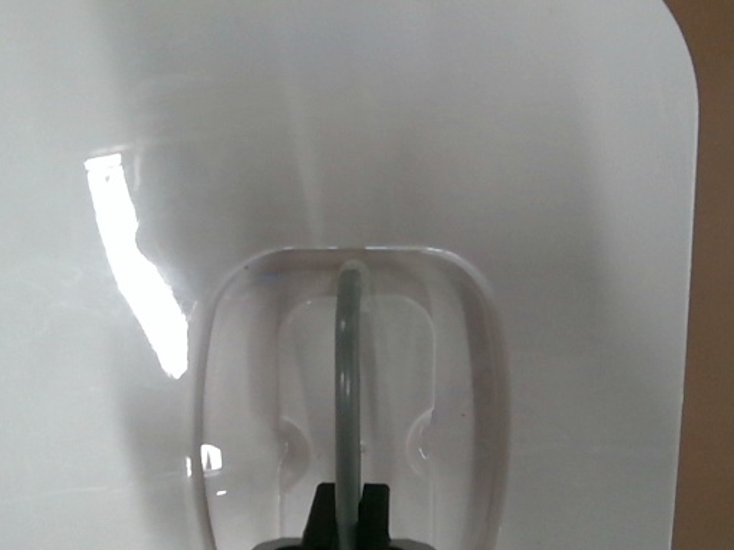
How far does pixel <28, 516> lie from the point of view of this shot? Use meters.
Looks like 0.169 m.
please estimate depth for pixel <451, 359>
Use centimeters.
Depth: 19.2 cm.
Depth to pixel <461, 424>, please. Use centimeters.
I'd say 19.3 cm.
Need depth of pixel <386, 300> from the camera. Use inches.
I'd estimate 7.4 in.
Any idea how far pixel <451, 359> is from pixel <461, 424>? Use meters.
They're about 0.024 m apart.
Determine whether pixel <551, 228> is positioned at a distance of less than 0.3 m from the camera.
yes
